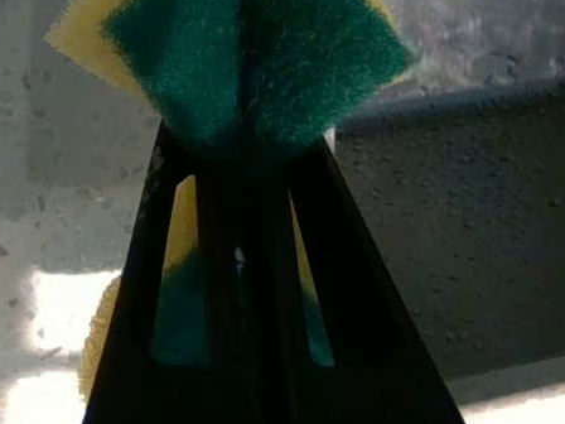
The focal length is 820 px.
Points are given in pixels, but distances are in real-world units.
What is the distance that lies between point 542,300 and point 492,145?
0.136 meters

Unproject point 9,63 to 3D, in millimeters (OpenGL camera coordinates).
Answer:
(-58, 31, -164)

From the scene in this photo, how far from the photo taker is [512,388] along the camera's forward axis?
0.838 ft

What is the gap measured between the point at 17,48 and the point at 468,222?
0.231m

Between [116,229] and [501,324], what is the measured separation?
15.0 centimetres

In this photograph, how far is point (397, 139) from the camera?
42.6 centimetres

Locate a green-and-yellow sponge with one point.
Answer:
(238, 24)

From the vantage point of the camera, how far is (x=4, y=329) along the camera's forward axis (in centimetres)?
18.7

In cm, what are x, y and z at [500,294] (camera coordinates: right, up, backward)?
(7.3, -2.8, -30.3)

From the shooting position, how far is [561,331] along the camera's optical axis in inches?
11.14

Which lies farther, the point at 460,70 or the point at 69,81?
the point at 460,70

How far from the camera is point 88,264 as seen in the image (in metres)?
0.188

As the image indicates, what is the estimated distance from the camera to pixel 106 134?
0.178m

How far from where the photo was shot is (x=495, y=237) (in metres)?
0.339

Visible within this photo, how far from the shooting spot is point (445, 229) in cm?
34.5

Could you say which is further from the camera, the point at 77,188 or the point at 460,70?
the point at 460,70
